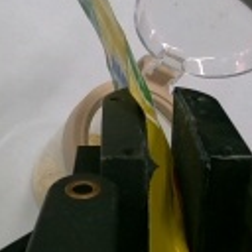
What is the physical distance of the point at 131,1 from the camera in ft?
1.278

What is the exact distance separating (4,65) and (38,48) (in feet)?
0.104

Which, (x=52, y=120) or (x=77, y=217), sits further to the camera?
(x=52, y=120)

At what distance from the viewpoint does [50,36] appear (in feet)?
1.121

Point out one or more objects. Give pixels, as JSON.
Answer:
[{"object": "cup", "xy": [77, 140]}, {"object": "yellow bag", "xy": [120, 70]}]

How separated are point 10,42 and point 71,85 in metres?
0.057

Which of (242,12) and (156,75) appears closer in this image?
(242,12)

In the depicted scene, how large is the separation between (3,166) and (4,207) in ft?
0.093

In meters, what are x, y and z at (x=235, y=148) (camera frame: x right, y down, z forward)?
(0.021, 0.004, 0.084)

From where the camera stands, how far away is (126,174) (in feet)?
0.270

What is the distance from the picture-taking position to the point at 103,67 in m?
0.352

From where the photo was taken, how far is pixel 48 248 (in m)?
0.061

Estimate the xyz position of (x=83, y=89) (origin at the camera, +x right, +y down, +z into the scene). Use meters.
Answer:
(-0.034, -0.029, 0.338)

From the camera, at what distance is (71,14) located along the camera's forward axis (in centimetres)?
35.7

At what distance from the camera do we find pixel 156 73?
9.89 inches

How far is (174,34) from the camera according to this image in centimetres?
23.1

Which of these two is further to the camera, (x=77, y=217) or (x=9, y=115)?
(x=9, y=115)
